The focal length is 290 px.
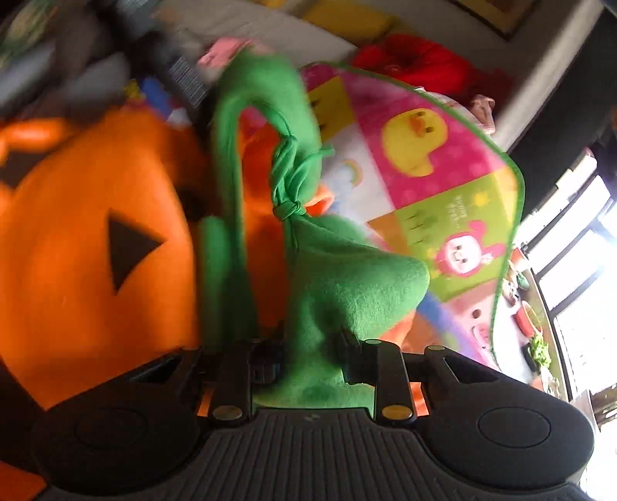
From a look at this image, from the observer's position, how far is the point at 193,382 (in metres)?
0.070

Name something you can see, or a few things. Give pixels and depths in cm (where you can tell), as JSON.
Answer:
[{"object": "orange pumpkin costume", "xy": [77, 239]}, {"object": "green fleece collar", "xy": [347, 285]}, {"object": "red garment", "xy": [420, 62], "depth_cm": 74.1}, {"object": "colourful cartoon play mat", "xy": [432, 162], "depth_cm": 43.8}]

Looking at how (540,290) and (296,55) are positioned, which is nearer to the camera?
(296,55)

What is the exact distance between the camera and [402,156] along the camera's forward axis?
456mm

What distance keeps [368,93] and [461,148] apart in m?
0.216

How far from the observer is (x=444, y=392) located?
0.063 meters

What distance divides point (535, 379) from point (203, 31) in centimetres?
279.8

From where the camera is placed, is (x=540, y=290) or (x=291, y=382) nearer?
(x=291, y=382)

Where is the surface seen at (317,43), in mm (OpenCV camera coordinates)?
(20, -914, 952)

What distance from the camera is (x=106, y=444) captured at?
0.123 feet

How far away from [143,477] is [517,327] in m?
2.414

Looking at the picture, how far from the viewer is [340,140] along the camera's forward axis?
1.668 feet

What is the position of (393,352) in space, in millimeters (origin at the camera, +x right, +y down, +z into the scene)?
(26, 30, 88)

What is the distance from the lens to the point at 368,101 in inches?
19.16

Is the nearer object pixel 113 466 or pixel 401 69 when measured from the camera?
pixel 113 466

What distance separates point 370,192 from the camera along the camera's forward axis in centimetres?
49.3

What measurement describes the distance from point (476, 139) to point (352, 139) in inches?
8.85

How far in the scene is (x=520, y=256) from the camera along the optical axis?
2475 millimetres
